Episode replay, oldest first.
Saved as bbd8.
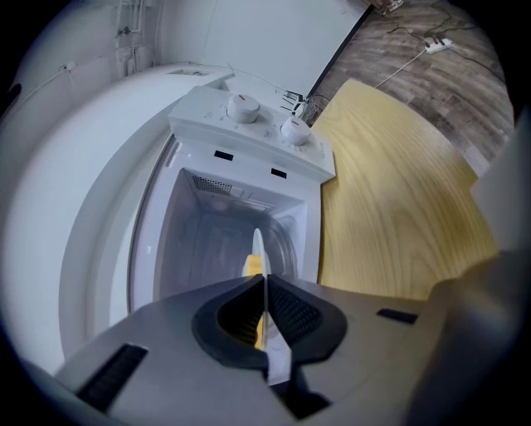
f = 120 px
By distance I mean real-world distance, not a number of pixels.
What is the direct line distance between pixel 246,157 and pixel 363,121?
203 mm

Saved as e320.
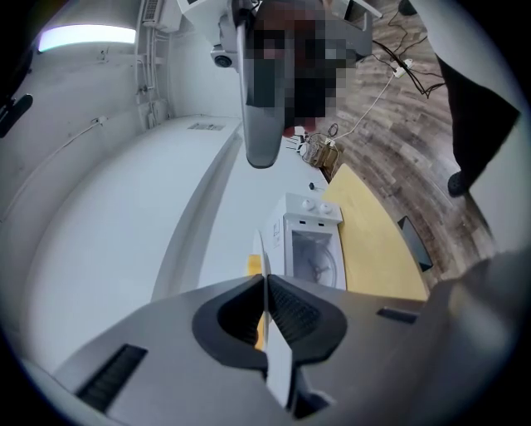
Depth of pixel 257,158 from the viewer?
82 mm

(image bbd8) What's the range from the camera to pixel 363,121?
147 mm

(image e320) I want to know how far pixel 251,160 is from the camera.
83 mm

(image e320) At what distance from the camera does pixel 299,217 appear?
424 mm

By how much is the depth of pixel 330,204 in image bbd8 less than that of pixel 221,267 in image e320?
482 mm

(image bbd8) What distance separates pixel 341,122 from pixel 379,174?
148 mm

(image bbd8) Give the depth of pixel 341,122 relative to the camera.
195 mm

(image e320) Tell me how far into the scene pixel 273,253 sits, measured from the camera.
464 mm

